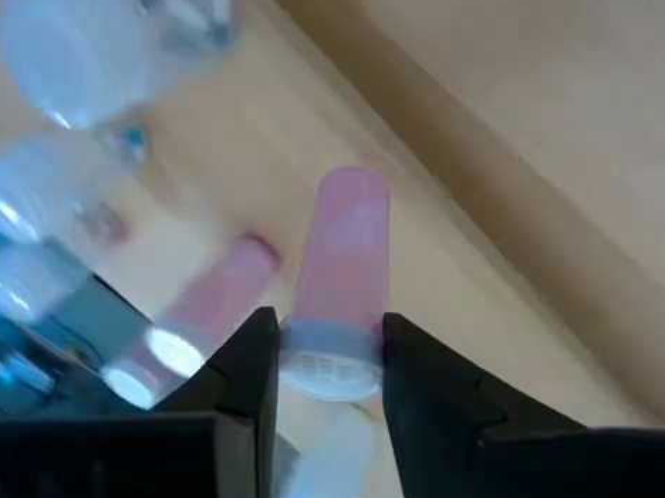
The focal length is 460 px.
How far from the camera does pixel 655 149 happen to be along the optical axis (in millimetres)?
170

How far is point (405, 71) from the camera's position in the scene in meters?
0.183

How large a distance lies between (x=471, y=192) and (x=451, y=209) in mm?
43

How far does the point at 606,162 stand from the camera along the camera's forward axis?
178 mm

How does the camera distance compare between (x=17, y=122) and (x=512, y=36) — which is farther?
(x=17, y=122)

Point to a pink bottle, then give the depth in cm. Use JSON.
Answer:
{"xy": [337, 280], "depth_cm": 10.5}

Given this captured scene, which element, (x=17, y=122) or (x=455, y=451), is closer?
(x=455, y=451)

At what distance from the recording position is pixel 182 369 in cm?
16.4

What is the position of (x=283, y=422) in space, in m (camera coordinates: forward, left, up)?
(0.070, 0.008, -0.027)

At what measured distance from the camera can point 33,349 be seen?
9.210ft

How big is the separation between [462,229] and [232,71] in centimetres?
9.7

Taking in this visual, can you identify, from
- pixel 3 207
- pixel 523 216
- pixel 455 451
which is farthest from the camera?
pixel 523 216

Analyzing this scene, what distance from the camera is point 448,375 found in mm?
73

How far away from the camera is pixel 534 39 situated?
0.162 m

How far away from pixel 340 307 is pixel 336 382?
1.6 centimetres

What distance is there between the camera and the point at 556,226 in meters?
0.200

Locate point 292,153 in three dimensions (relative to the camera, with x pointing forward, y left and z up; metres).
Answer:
(0.169, 0.015, 0.035)

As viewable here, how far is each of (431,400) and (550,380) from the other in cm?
14.6
